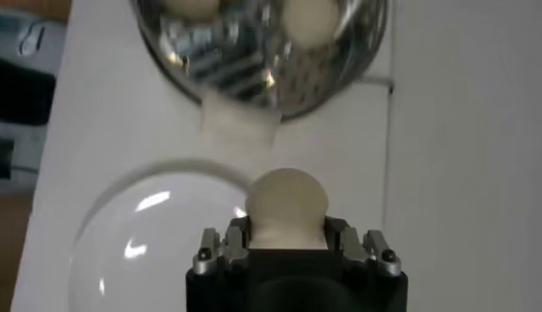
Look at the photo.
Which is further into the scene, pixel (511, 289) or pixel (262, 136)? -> pixel (511, 289)
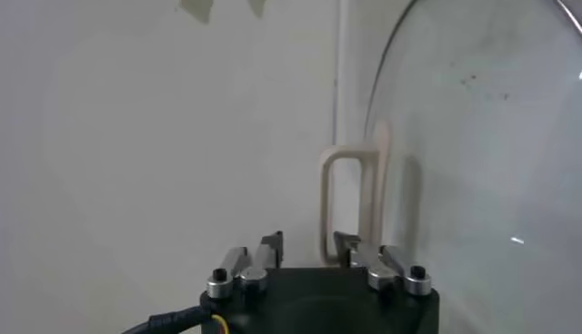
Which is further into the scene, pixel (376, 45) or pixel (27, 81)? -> pixel (27, 81)
